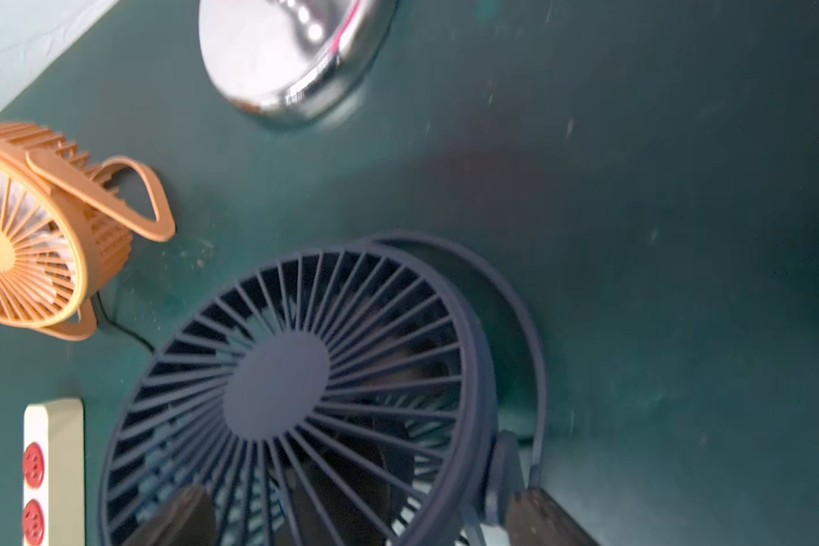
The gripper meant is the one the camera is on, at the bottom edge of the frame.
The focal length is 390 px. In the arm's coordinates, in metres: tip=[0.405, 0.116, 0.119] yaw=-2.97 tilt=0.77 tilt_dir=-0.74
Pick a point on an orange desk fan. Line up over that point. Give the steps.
Orange desk fan: at (9, 221)
Spot straight below the gripper: (470, 429)
Error right in the picture ≈ -0.267 m
Error up in the picture ≈ 0.109 m
Picture right, in the arm's axes = (cos(yaw), sin(yaw)) = (cos(-2.97), sin(-2.97)) = (-0.985, -0.171)
Picture up, in the arm's axes = (-sin(yaw), cos(yaw)) = (0.171, -0.985)
Move = error right * picture right + error up * picture up = -0.267 * (-0.985, -0.171) + 0.109 * (0.171, -0.985) = (0.282, -0.062) m
New position = tip + move = (0.405, 0.116) + (0.282, -0.062) = (0.687, 0.054) m
Distance to move = sqrt(0.282^2 + (-0.062)^2) = 0.289 m
Lined up already (within 0.02 m)? 0.289 >= 0.02, so no
